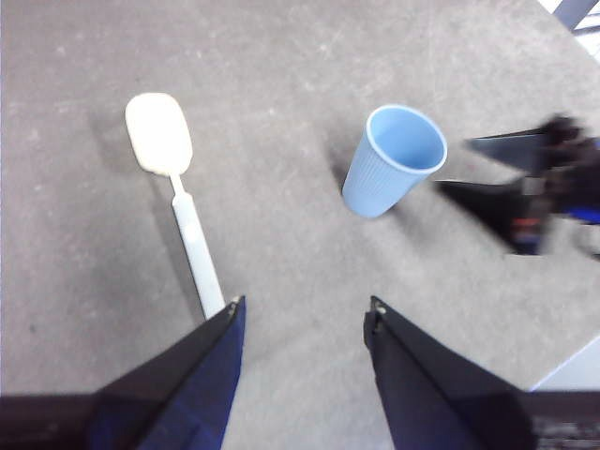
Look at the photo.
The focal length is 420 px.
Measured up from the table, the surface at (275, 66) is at 0.0 inches.
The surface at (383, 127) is 3.8 inches above the table.
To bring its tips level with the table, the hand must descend 10.3 inches.
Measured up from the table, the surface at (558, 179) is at 6.9 inches.
